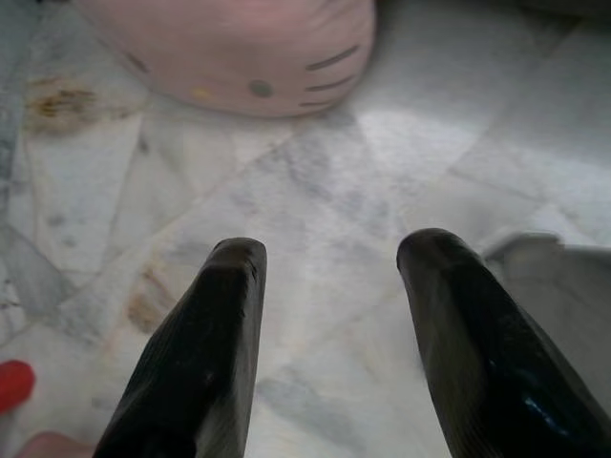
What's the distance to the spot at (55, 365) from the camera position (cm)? Approximately 78 centimeters.
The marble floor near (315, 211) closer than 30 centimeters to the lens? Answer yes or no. No.
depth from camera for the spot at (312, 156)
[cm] Approximately 66 centimeters.
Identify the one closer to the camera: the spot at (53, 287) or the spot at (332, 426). The spot at (332, 426).
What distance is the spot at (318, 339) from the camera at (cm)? Approximately 65 centimeters.
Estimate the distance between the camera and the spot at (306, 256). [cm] Approximately 66 centimeters.
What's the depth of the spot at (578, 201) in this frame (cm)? Approximately 58 centimeters.
